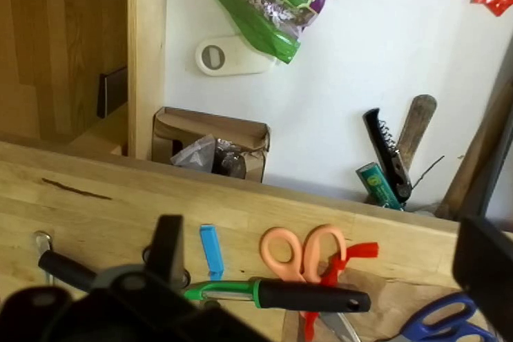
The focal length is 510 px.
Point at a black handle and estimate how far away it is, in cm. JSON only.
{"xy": [284, 296], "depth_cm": 51.6}
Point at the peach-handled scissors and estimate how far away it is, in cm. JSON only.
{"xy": [296, 269], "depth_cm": 51.8}
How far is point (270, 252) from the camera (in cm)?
52.3
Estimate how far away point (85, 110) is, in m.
1.597
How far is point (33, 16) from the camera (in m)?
1.514
